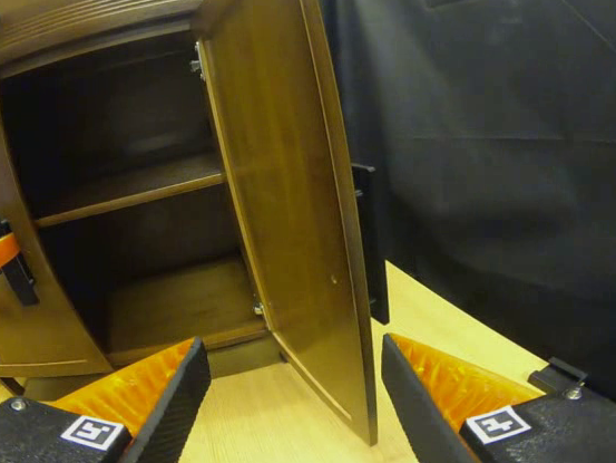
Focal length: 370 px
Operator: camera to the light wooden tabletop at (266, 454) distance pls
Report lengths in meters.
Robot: Somewhere near 0.410 meters.
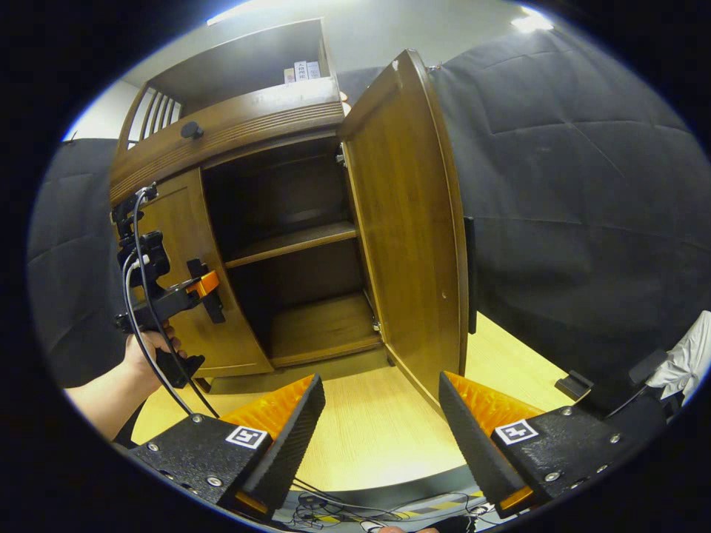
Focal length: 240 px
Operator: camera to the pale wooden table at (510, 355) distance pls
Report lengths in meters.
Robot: Somewhere near 0.426 meters.
